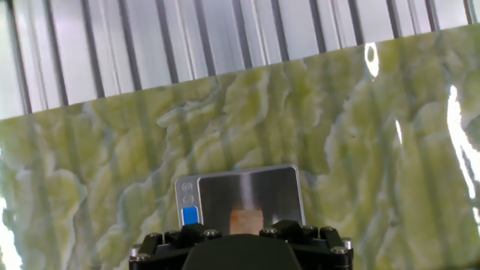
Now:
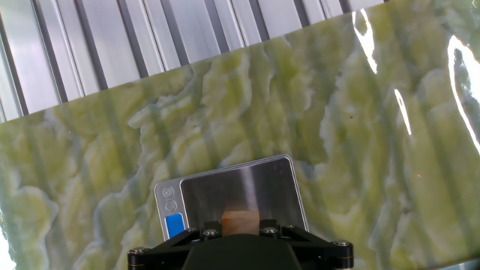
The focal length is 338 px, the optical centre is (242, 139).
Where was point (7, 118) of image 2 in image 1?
[49, 107]
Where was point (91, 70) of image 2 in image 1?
[128, 71]
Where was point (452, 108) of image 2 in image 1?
[443, 137]
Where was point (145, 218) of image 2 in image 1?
[163, 207]
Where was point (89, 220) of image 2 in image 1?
[114, 204]
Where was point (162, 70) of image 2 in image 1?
[191, 78]
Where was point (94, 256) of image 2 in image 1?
[115, 237]
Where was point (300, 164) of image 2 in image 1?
[304, 174]
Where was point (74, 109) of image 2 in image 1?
[110, 105]
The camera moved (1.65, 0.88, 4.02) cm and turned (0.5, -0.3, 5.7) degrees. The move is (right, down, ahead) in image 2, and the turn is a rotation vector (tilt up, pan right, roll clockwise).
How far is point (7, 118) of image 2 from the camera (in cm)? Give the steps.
In image 1: (49, 107)
Lens distortion: small
With the camera's turn undone = (49, 107) rotated by (-0.5, 0.3, -5.7) degrees = (49, 129)
Parallax in x = 49 - 7 = 42 px
Pixels from centre = 49 - 242 = -193 px
Depth = (focal length * move right - pixels from centre * move ahead) / parallax = (338 * 1.65 - (-193) * 4.02) / 42 = (557.7 - (-775.86)) / 42 = 1333.56 / 42 = 31.8 cm
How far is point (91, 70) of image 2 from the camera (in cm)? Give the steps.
In image 1: (128, 71)
Lens distortion: small
With the camera's turn undone = (128, 71) rotated by (-0.5, 0.3, -5.7) degrees = (124, 86)
Parallax in x = 124 - 91 = 33 px
Pixels from centre = 124 - 242 = -118 px
Depth = (focal length * move right - pixels from centre * move ahead) / parallax = (338 * 1.65 - (-118) * 4.02) / 33 = (557.7 - (-474.36)) / 33 = 1032.06 / 33 = 31.3 cm
